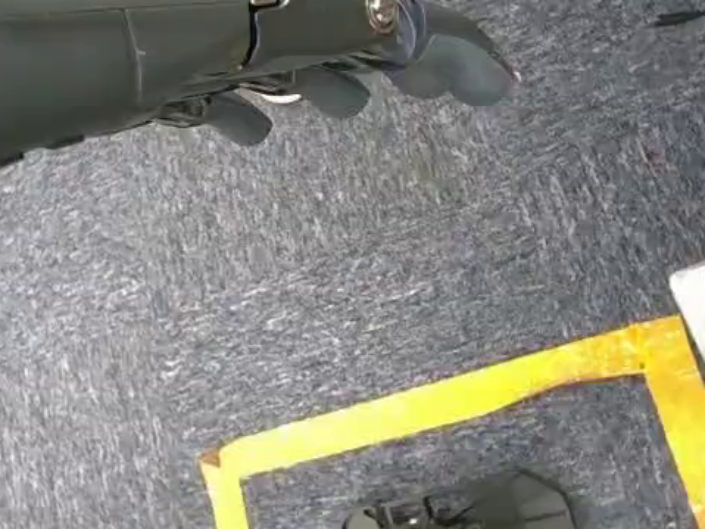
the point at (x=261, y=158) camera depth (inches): 29.0
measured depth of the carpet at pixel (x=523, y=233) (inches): 23.8
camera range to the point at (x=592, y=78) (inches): 23.6
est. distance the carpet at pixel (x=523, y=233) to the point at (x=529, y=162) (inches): 2.7
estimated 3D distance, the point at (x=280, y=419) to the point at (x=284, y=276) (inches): 6.1
